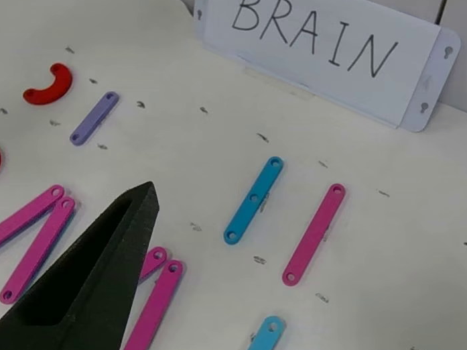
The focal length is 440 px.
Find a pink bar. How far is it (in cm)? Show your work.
Pixel: (313, 235)
Endpoints: (286, 285), (341, 184)
Size in pixels = sqrt((341 - 286)^2 + (285 - 184)^2) = 115 px
Real size: about 13.1 cm
Distance from the camera = focal length * real size / size in pixels = 440 * 13.1 / 115 = 50.1 cm
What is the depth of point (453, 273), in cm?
44.9
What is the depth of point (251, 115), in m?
0.551
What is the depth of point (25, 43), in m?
0.628
